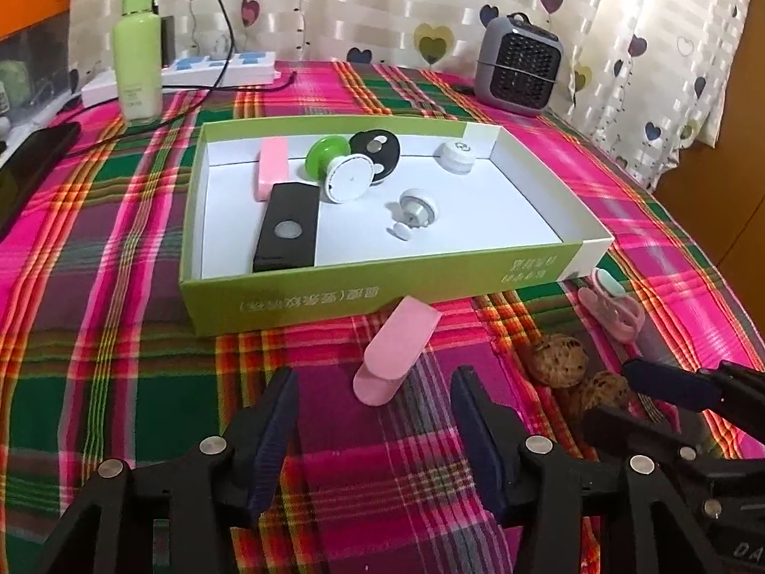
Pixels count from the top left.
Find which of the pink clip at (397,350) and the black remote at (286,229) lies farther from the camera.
the black remote
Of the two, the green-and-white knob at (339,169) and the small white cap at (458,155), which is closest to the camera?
the green-and-white knob
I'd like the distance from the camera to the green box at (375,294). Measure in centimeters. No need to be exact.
16 centimeters
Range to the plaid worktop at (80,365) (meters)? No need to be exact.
0.12 meters
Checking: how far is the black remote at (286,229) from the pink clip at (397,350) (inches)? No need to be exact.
3 inches
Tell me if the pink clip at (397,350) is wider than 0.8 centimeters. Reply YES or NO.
YES
